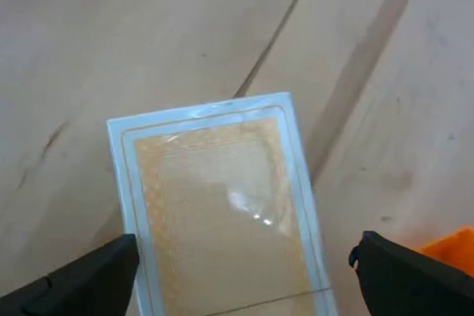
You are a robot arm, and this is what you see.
Question: In this image, how far are the gripper's fingertips from the small card pack @ (224, 222)? Answer in centimetres.
Answer: 1.0

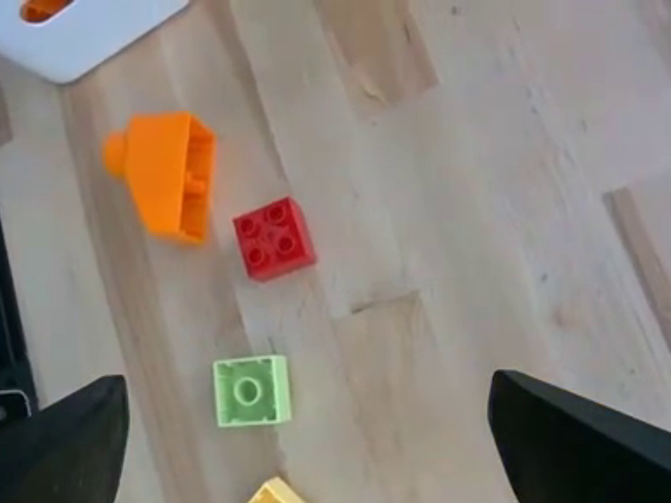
Question: In this image, how far are the gripper's fingertips from the green block @ (250, 389)? Answer in centimetres.
Answer: 16.6

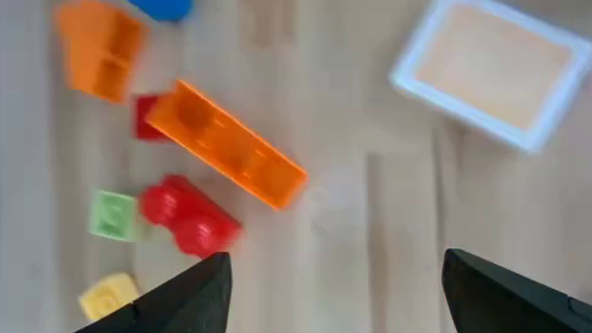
Question: In this image, how far are the gripper's fingertips from the red block @ (185, 217)? Answer in centimetres.
Answer: 16.5

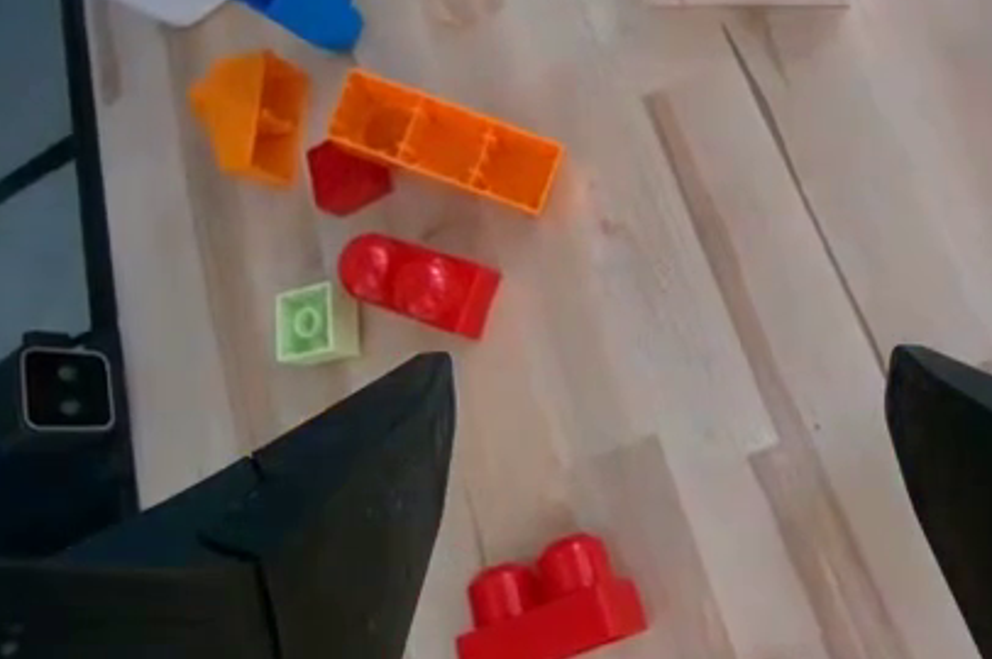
Question: In this image, how far are the gripper's fingertips from the red block? Answer in centimetres.
Answer: 20.3

